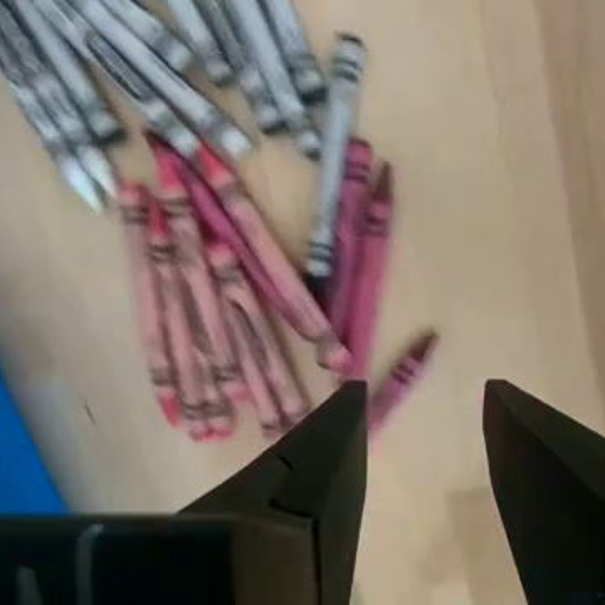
the on-screen vertical direction for getting the pink-maroon crayon located at 358,150 to the grey-white crayon located at 352,56 is up
Best lateral move for the gripper to line up with the pink-maroon crayon located at 358,150: left.
The vertical direction in the picture that takes the magenta crayon located at 310,321 to the grey-white crayon located at 352,56 is up.
With respect to the grey-white crayon located at 352,56, the fingertips show up on the right side of the frame.
